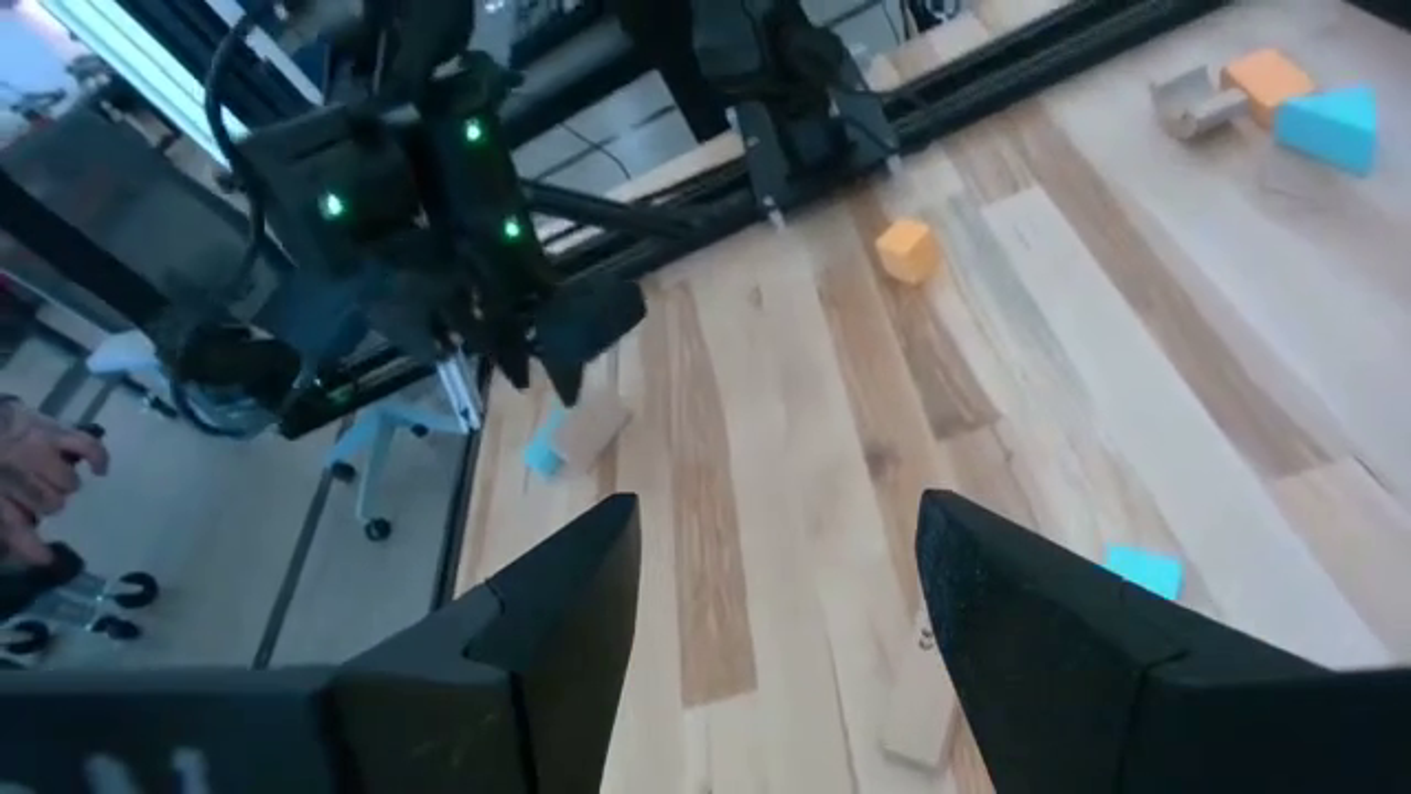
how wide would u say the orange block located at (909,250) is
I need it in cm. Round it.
4

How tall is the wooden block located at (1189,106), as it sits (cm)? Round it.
3

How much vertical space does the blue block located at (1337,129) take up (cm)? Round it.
3

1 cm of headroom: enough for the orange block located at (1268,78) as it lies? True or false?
false

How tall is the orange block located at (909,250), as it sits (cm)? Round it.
3

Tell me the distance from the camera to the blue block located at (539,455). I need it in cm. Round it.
56

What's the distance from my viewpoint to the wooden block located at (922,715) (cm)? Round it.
33

